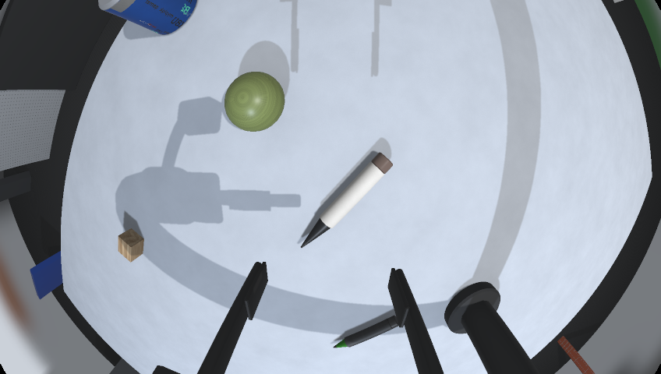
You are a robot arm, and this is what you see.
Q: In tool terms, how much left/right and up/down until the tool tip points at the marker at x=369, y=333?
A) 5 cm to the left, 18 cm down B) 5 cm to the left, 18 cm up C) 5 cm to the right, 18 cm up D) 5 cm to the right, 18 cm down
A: D) 5 cm to the right, 18 cm down
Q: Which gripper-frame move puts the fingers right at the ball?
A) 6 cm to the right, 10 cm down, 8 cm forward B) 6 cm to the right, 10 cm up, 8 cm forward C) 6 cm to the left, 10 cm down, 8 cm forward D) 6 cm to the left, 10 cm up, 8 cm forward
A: D) 6 cm to the left, 10 cm up, 8 cm forward
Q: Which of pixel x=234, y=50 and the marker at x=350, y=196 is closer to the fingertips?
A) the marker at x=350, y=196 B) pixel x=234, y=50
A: A) the marker at x=350, y=196
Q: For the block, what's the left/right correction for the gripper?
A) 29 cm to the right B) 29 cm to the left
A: B) 29 cm to the left
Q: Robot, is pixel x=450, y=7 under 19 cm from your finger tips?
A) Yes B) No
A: B) No
